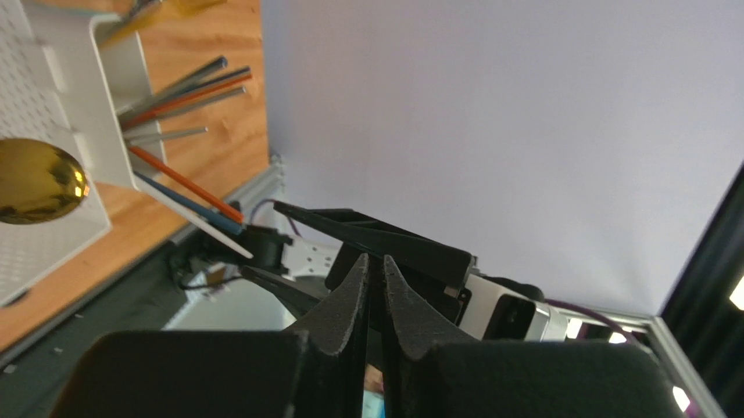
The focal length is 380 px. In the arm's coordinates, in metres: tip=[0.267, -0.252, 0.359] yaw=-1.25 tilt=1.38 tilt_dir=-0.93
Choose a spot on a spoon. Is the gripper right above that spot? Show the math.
Spoon: pixel (45, 189)
Where the gripper would land: (64, 217)
Offset right in the image ≈ -0.001 m
Offset up in the image ≈ 0.015 m
Image right, in the arm's axes = (cos(yaw), sin(yaw)) = (cos(-1.25), sin(-1.25)) = (0.315, -0.949)
Image up, in the arm's axes = (-sin(yaw), cos(yaw)) = (0.949, 0.315)
Move = offset right × image right + offset up × image up = -0.001 × (0.315, -0.949) + 0.015 × (0.949, 0.315) = (0.014, 0.006) m
Target = tip + move = (0.267, -0.252) + (0.014, 0.006) = (0.281, -0.246) m
Length of the move = √(0.014² + 0.006²) = 0.015 m
Lined up (within 0.02 m)? 0.015 < 0.02, so yes
